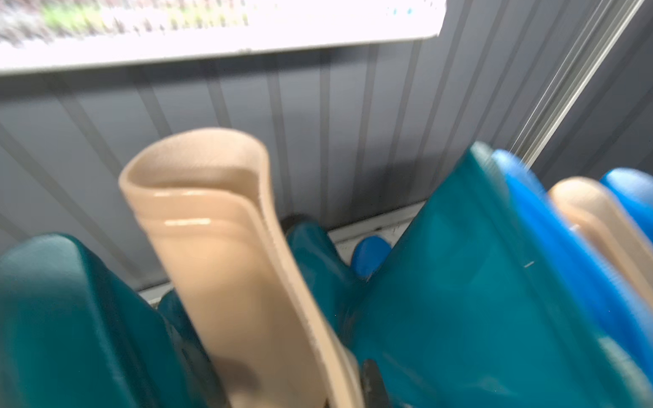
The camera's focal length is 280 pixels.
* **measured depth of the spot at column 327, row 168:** 416 mm
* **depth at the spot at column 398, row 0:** 169 mm
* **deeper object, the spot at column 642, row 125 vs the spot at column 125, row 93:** the spot at column 642, row 125
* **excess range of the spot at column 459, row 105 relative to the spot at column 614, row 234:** 237 mm
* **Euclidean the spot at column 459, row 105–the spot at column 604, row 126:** 247 mm
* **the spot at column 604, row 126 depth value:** 415 mm
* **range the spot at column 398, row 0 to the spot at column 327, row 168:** 259 mm
